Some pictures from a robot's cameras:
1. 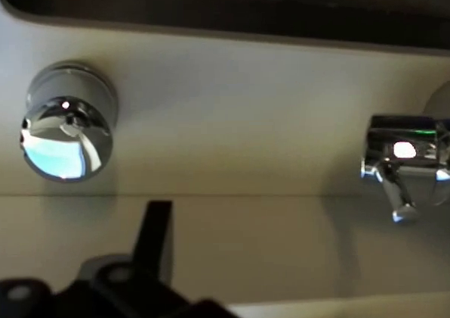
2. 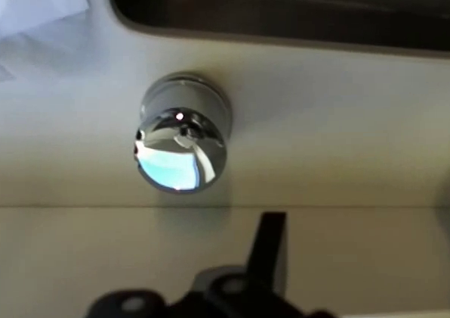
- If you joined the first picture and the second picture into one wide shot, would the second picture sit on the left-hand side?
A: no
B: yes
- B
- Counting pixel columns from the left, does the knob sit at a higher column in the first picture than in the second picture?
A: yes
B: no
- B
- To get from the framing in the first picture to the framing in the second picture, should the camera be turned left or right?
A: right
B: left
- B
